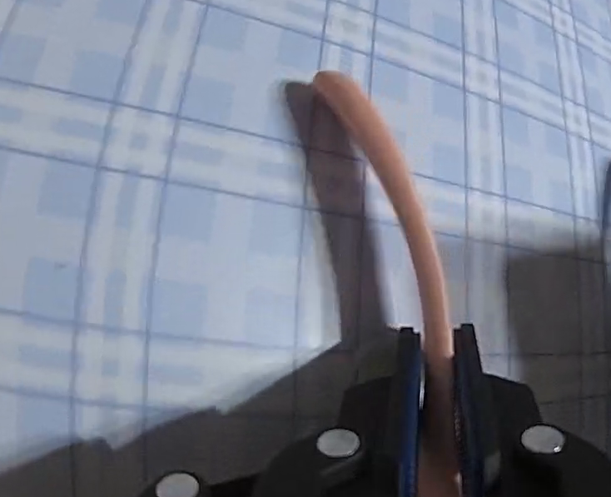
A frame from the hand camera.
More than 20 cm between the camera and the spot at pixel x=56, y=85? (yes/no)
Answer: no
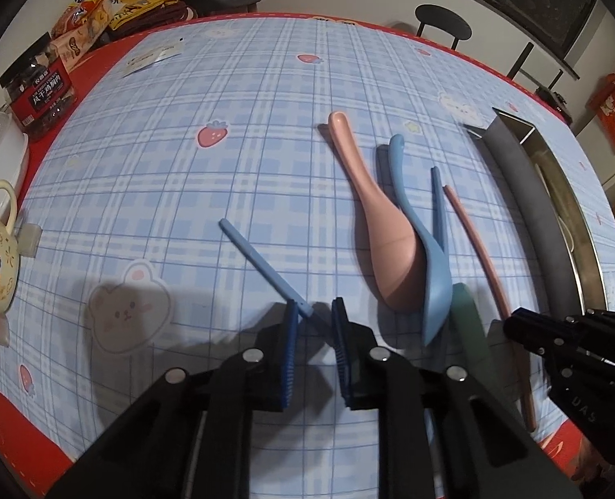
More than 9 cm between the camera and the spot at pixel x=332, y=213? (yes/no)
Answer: yes
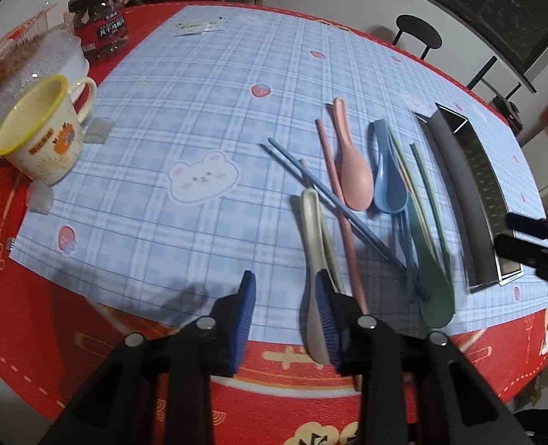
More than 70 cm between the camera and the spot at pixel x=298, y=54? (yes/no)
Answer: no
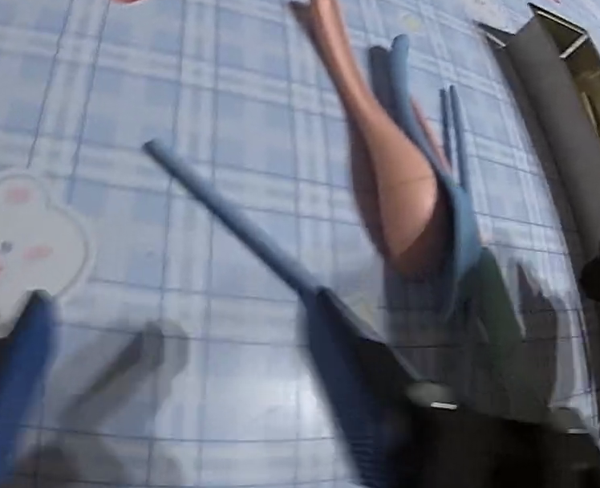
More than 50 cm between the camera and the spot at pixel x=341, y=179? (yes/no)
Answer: no
